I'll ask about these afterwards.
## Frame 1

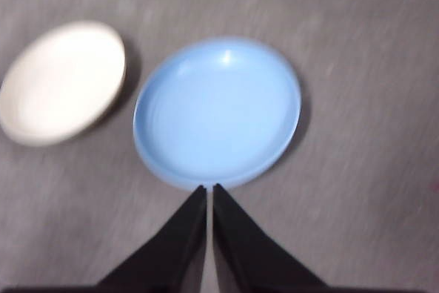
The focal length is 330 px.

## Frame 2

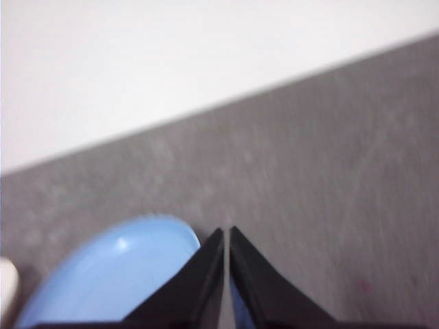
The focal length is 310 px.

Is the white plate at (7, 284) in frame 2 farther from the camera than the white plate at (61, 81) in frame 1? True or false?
False.
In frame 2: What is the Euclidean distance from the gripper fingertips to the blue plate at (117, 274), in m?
0.282 m.
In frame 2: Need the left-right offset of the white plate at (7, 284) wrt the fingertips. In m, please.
Left by 0.281 m.
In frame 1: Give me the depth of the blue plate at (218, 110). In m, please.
0.406 m.
